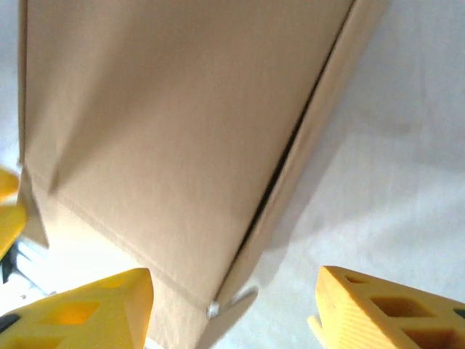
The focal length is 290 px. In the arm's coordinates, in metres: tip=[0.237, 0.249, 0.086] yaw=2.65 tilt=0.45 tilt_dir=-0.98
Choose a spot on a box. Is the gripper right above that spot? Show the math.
Box: pixel (173, 116)
Where the gripper would land: (261, 243)
Gap right in the picture ≈ -0.039 m
Gap up in the picture ≈ 0.050 m
Picture right, in the arm's axes = (cos(yaw), sin(yaw)) = (cos(2.65), sin(2.65)) = (-0.882, 0.472)
Picture up, in the arm's axes = (-sin(yaw), cos(yaw)) = (-0.472, -0.882)
Move = gap right · picture right + gap up · picture up = -0.039 · (-0.882, 0.472) + 0.050 · (-0.472, -0.882) = (0.011, -0.063) m
New position = tip + move = (0.237, 0.249) + (0.011, -0.063) = (0.248, 0.186) m
Distance to move = √(0.011² + (-0.063)²) = 0.064 m
Lined up (within 0.02 m)? 0.064 ≥ 0.02, so no
